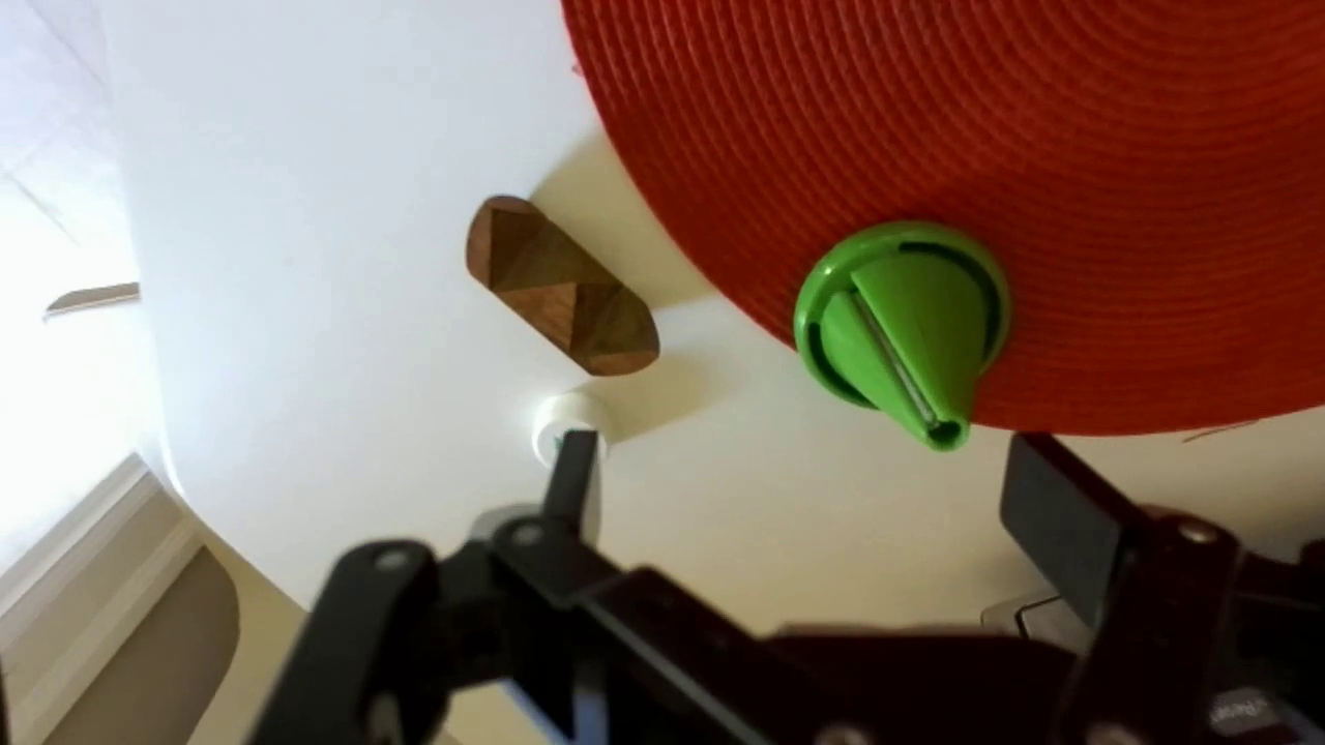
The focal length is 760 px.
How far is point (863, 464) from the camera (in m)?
0.304
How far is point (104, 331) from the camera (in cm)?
59.4
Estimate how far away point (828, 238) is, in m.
0.254
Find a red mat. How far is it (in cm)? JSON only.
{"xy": [1034, 133], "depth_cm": 23.0}
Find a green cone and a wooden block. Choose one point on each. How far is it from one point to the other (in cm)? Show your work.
Green cone: pixel (922, 325), depth ≈ 21.9 cm
Wooden block: pixel (563, 287), depth ≈ 24.3 cm
Offset across the image ≈ 10.8 cm
Depth offset = 24.3 − 21.9 = 2.4 cm
Distance = √(offset across the image² + depth offset²) = √(10.8² + 2.4²) = 11.1 cm
